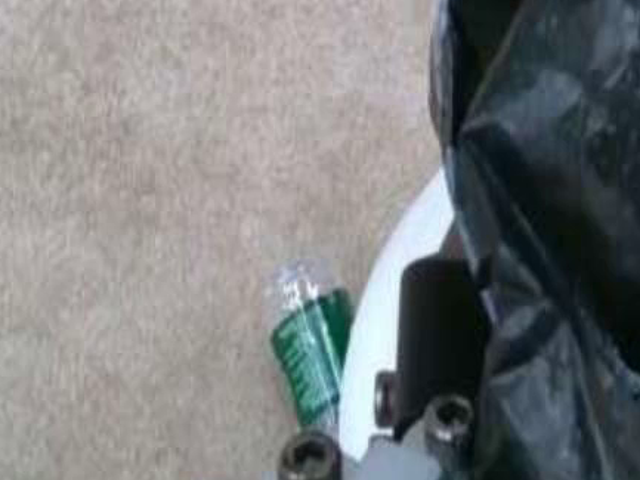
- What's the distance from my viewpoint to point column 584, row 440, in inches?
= 3.4
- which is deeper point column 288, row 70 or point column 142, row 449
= point column 288, row 70
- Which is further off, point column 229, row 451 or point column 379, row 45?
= point column 379, row 45
